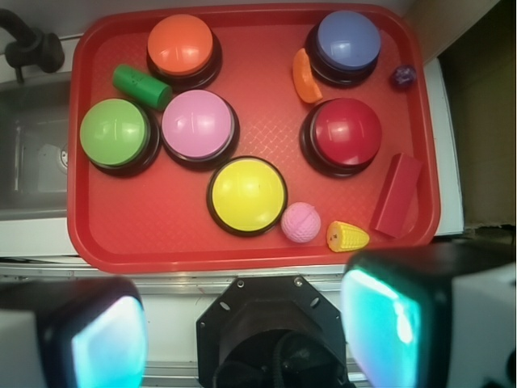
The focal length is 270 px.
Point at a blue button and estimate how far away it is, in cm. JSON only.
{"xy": [349, 38], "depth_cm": 27.7}
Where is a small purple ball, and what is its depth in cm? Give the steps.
Position in the image: (402, 77)
Edges: (394, 86), (413, 67)
Size in the image = √((413 − 394)² + (86 − 67)²) = 27 px
True size ≈ 2.8 cm
Depth = focal length × true size ÷ size in the image = 270 × 2.8 ÷ 27 = 28.0 cm
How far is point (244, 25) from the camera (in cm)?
31.4
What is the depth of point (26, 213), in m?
0.311
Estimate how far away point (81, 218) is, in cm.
29.4
